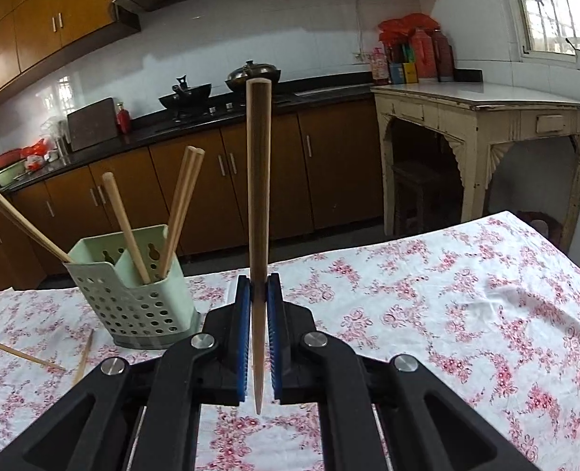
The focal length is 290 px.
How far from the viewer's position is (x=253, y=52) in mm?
1585

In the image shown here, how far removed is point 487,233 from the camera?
433 mm

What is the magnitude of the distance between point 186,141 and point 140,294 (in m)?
1.182

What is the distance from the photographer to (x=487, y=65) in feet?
3.853

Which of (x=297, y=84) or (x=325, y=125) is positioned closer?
(x=325, y=125)

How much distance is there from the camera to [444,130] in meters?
0.766

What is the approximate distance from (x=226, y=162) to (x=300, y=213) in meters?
0.479

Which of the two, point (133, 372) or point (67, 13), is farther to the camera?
point (67, 13)

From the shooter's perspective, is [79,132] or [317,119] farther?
[79,132]

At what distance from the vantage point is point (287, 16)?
4.890ft

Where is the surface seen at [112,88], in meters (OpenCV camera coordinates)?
(-1.200, -0.996, 1.539)

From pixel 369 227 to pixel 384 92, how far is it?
2.601 feet

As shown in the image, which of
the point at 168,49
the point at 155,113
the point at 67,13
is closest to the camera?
the point at 67,13

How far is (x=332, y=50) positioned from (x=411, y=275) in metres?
1.780

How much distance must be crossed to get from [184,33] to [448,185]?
1758 millimetres

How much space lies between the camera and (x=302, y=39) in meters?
1.580

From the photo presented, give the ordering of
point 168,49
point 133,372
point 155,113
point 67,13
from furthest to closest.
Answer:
point 155,113 > point 168,49 > point 67,13 > point 133,372

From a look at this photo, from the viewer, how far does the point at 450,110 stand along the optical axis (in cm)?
69.5

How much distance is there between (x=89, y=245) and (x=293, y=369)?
0.348 meters

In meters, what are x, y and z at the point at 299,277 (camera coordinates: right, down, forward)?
(0.014, 0.062, 0.426)

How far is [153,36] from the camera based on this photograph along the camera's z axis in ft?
4.671

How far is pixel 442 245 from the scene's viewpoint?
43.2 centimetres

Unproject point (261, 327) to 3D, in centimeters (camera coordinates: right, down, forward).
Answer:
(-1.2, 4.1, 12.6)
